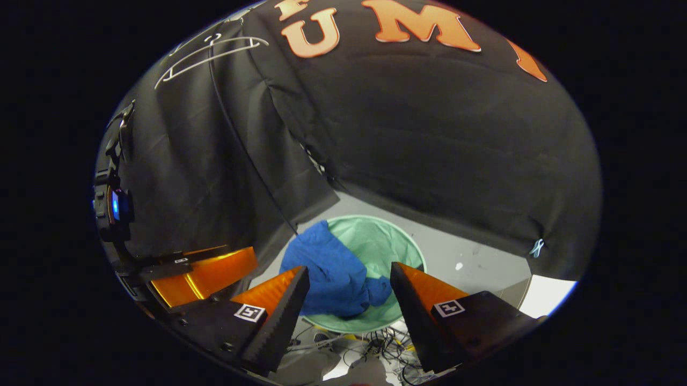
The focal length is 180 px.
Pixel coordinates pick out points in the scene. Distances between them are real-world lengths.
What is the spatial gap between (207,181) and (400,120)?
88.0 centimetres

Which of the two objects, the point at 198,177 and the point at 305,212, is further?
the point at 305,212

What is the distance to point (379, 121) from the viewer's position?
63.8cm

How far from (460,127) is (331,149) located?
0.702 metres

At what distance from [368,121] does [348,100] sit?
14.1 cm

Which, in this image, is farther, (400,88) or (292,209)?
(292,209)

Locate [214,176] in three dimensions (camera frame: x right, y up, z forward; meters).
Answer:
(-0.583, 0.103, 0.602)

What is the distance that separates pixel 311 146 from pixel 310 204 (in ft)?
1.532

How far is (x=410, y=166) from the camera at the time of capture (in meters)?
0.737

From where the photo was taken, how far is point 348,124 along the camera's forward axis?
0.749 metres

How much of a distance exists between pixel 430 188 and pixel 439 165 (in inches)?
6.45

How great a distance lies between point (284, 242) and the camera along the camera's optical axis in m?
1.026

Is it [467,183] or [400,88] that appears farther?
[467,183]

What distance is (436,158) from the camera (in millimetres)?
621

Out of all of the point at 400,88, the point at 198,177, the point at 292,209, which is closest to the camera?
the point at 400,88

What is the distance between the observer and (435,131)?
0.532 metres

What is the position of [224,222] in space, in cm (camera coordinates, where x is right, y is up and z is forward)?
(-62.8, -14.9, 72.6)

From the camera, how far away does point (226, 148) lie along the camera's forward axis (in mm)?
603

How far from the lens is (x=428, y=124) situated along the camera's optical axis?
525 mm

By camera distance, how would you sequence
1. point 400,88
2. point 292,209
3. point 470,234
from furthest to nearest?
point 292,209
point 470,234
point 400,88

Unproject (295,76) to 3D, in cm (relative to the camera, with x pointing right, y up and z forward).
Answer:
(-24.7, 67.8, 62.3)

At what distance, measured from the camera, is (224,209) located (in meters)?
0.698

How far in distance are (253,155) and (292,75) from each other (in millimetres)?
532
